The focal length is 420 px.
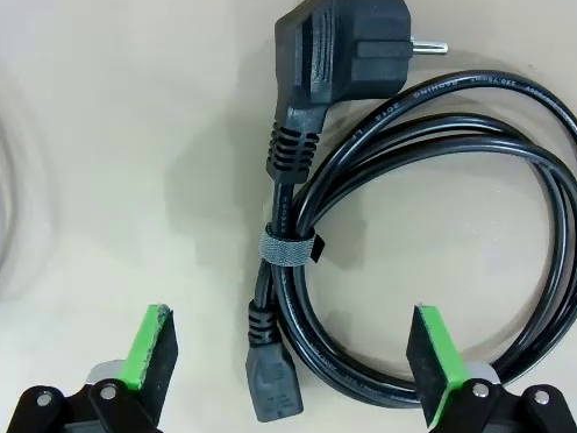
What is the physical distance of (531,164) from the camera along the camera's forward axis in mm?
157

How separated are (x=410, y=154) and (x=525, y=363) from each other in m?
0.13

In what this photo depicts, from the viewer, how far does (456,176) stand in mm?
159

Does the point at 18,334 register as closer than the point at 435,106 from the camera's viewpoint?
No

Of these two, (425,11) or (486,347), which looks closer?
(425,11)

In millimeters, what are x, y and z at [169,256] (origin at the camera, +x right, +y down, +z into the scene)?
(-50, 17, 171)

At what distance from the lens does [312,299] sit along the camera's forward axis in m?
0.18

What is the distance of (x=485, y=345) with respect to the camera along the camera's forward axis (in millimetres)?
190

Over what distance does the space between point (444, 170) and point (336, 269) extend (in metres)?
0.06

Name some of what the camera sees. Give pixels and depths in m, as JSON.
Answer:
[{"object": "chunky plug", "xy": [341, 38], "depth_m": 0.111}]

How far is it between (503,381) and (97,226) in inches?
8.29

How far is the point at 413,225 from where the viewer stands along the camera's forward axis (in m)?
0.17

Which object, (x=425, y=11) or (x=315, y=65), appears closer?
(x=315, y=65)

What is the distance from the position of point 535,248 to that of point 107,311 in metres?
0.20

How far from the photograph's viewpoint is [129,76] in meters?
0.14

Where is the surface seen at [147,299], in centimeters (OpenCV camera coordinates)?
(-6.4, 3.8, 17.9)

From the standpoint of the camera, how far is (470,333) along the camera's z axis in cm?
18.7

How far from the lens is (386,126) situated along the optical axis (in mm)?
147
